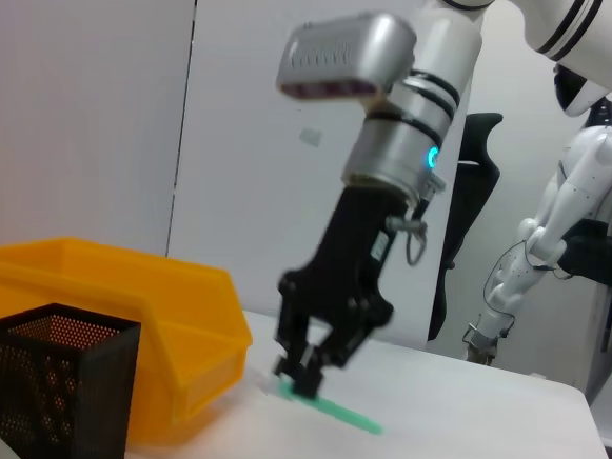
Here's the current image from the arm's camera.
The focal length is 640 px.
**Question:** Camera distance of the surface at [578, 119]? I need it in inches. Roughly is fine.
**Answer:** Approx. 94 in

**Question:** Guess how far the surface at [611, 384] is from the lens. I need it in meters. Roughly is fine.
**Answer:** Approx. 1.91 m

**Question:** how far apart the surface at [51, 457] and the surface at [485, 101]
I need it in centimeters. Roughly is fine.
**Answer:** Approx. 230 cm

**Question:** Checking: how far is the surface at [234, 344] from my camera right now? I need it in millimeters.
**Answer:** Approx. 583 mm

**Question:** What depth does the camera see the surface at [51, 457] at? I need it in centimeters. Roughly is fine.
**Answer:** Approx. 39 cm

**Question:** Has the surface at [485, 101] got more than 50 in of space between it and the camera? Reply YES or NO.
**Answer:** YES

